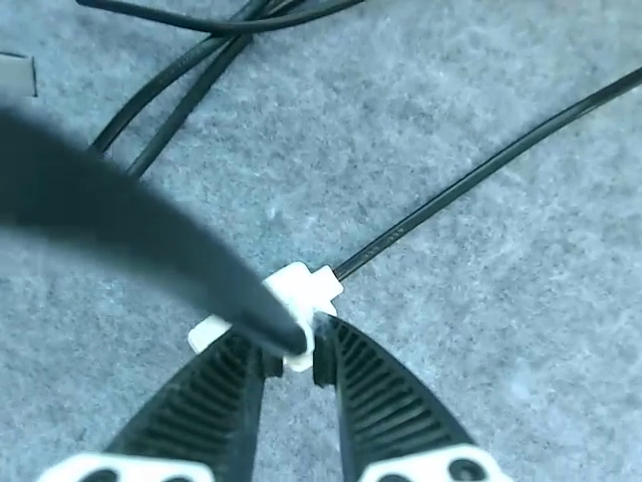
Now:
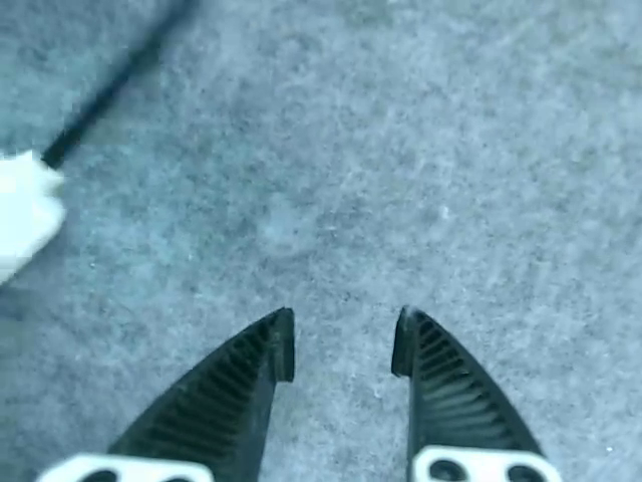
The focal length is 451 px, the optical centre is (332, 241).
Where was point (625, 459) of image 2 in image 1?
out of view
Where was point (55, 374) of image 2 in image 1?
[303, 448]
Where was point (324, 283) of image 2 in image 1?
[533, 432]
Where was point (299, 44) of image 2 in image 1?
[562, 246]
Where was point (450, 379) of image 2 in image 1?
on the gripper
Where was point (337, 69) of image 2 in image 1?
[588, 271]
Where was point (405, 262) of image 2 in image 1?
[603, 431]
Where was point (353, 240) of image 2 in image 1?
[566, 404]
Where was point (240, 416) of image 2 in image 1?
on the gripper
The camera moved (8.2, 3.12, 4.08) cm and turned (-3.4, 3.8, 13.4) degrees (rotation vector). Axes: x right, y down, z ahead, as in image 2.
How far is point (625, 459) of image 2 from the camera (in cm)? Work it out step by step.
Match in image 1: out of view, so can't triangulate
Depth by eye ≈ 15.6 cm
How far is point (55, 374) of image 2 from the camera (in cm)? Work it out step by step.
Match in image 1: (303, 448)
Lens distortion: small
Without the rotation = (303, 448) rotated by (3.4, -3.8, -13.4) degrees = (319, 422)
Disparity in x = 319 - 55 = 264 px
Pixels from centre = 319 - 332 = -13 px
Depth = (focal length × move right - pixels from centre × move ahead) / disparity = (451 × 8.2 - (-13) × 4.08) / 264 = (3698.2 - (-53.04)) / 264 = 3751.24 / 264 = 14.2 cm
